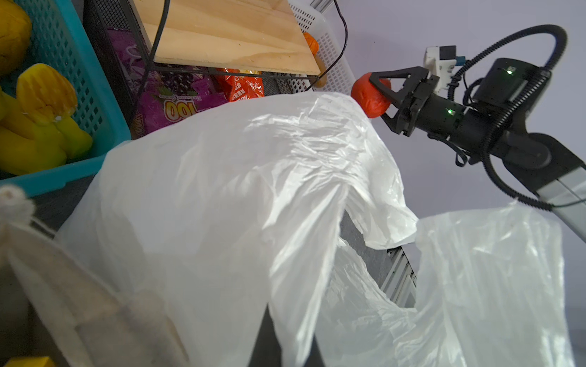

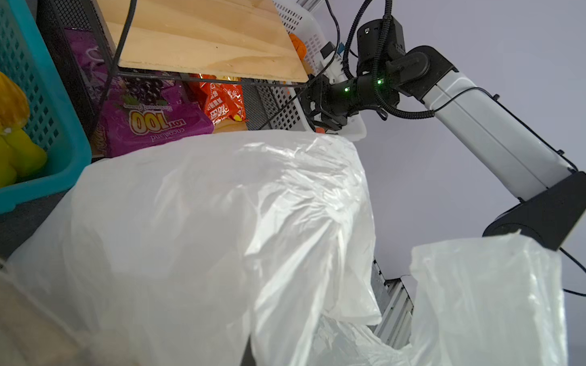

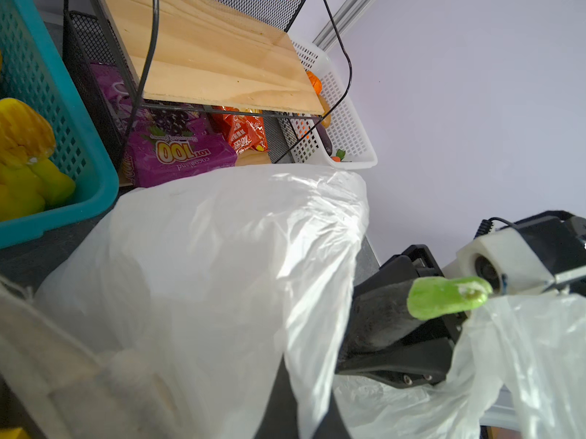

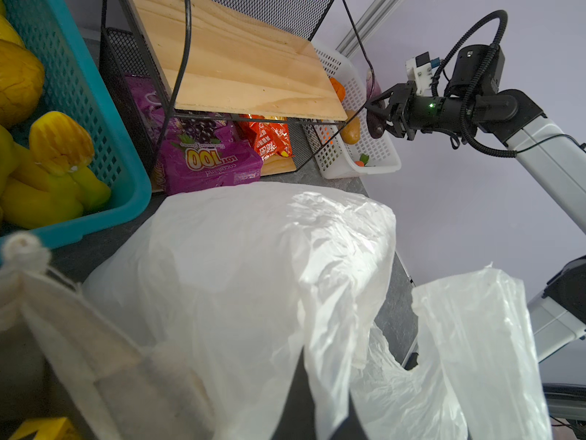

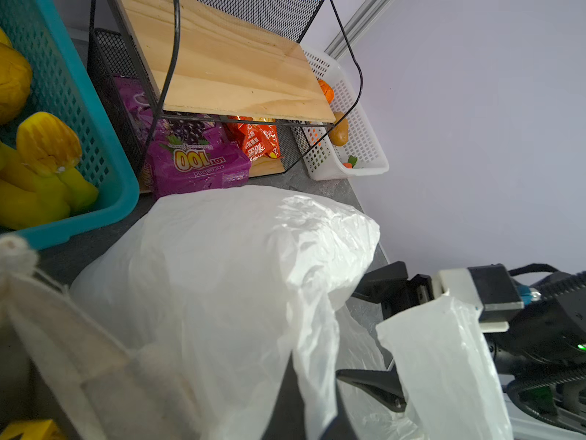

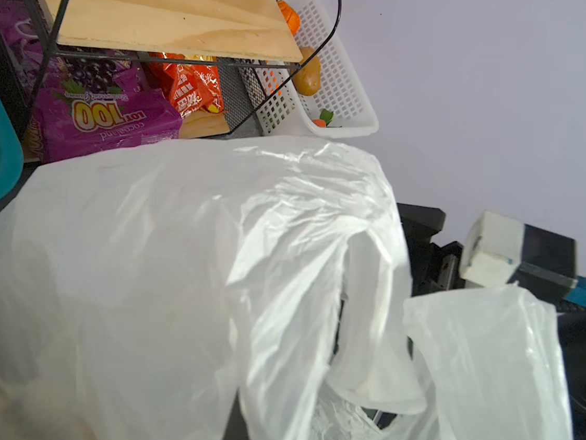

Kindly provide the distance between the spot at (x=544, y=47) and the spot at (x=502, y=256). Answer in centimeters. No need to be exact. Straight line: 55 cm.
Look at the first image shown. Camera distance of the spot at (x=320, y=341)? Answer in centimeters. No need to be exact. Around 22 cm.
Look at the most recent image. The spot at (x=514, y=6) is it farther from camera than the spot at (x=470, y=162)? No
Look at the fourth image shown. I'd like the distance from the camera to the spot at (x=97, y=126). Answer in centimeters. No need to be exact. It's about 26 cm away.
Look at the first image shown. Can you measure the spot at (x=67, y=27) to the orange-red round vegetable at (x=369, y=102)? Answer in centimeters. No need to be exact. The distance is about 42 cm.
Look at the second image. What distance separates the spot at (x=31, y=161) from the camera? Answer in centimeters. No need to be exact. The depth is 21 cm.
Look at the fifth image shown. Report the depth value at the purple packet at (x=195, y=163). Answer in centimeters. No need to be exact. I'd estimate 33 cm.
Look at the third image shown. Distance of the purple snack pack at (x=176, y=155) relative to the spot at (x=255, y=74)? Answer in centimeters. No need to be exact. About 14 cm.
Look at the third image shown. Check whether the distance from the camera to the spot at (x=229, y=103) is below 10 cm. No
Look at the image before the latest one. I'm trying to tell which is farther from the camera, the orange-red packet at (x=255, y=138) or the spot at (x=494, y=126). The spot at (x=494, y=126) is the farther one.
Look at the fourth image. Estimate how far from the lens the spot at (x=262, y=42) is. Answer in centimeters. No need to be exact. The depth is 35 cm.
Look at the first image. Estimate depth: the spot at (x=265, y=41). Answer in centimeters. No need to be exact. 34 cm from the camera.
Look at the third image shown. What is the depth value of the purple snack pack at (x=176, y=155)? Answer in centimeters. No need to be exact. 31 cm from the camera.
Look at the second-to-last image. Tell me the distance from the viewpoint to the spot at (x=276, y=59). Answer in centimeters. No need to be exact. 37 cm.
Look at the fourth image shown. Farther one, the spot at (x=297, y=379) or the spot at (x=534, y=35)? It's the spot at (x=534, y=35).
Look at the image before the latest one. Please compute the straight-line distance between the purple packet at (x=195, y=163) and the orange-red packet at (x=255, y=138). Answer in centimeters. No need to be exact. It's about 13 cm.
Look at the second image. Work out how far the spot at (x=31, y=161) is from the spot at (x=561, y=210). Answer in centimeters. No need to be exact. Estimated: 53 cm.
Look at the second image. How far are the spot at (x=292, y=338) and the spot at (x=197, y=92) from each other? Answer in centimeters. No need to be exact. 36 cm or so.
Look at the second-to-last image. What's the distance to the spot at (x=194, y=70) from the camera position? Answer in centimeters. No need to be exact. Its depth is about 26 cm.
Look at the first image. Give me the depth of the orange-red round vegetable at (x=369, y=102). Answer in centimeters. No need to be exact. It's 42 cm away.
